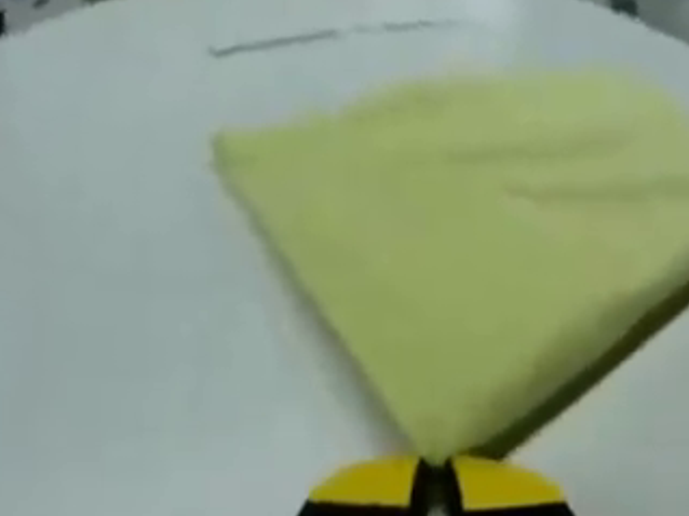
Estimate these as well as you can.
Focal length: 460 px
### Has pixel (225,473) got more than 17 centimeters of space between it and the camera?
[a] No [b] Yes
[a] No

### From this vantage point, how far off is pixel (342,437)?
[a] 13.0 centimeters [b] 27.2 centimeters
[a] 13.0 centimeters

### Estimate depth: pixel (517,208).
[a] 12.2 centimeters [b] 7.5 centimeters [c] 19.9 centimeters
[c] 19.9 centimeters

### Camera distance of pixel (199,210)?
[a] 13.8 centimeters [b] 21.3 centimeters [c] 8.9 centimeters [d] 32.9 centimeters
[b] 21.3 centimeters

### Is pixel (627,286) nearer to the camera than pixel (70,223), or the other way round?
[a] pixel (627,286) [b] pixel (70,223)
[a] pixel (627,286)

